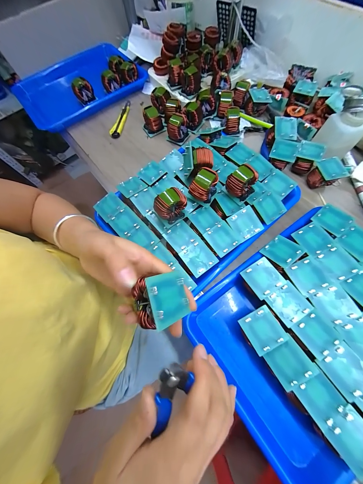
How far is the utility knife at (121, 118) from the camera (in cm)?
45.8
